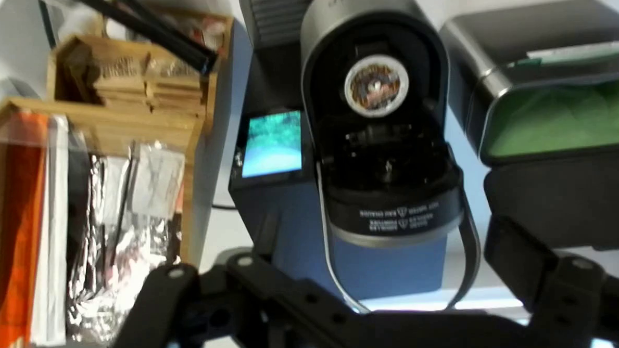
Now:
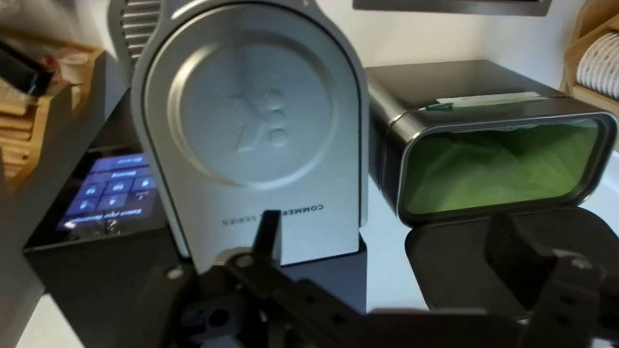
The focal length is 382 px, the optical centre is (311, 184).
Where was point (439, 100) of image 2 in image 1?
[529, 54]
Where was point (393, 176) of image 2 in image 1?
[478, 124]
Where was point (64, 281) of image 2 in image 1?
[249, 207]
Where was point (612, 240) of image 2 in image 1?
out of view
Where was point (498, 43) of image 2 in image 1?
out of view
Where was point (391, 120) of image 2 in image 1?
[481, 74]
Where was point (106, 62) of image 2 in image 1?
[234, 27]
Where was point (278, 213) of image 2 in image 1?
moved
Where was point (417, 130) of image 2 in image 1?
[504, 86]
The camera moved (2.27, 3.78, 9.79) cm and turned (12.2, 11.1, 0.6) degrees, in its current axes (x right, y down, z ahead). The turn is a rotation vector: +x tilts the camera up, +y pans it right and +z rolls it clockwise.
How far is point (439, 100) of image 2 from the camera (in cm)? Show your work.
In image 1: (529, 54)
Lens distortion: small
With the camera's turn undone = (529, 54) rotated by (-12.2, -11.1, -0.6) degrees = (432, 145)
Shift in y = 145 - 100 = 45 px
Pixels from centre = 145 - 184 = -39 px
Depth = (focal length * move down - pixels from centre * move ahead) / shift = (382 * 3.78 - (-39) * 9.79) / 45 = (1443.96 - (-381.81)) / 45 = 1825.77 / 45 = 40.6 cm
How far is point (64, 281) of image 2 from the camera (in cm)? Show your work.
In image 1: (249, 207)
Lens distortion: small
With the camera's turn undone = (249, 207) rotated by (-12.2, -11.1, -0.6) degrees = (166, 296)
Shift in x = 166 - 64 = 102 px
Pixels from centre = 166 - 311 = -145 px
Depth = (focal length * move right - pixels from centre * move ahead) / shift = (382 * 2.27 - (-145) * 9.79) / 102 = (867.14 - (-1419.55)) / 102 = 2286.69 / 102 = 22.4 cm
